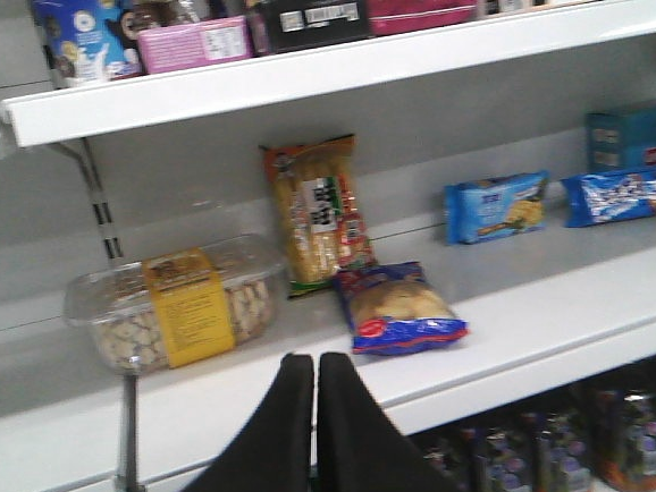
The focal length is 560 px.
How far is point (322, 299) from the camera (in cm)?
71.1
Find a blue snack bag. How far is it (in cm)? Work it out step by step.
Position in the image: (633, 193)
Endpoints: (618, 170), (624, 219)
Size in pixels = √((624 − 618)² + (219 − 170)²) = 49 px
Actual size ≈ 7.1 cm
Depth = focal length × actual size ÷ size in pixels = 560 × 7.1 ÷ 49 = 81.1 cm
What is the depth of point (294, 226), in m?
0.735
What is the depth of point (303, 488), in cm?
7.1
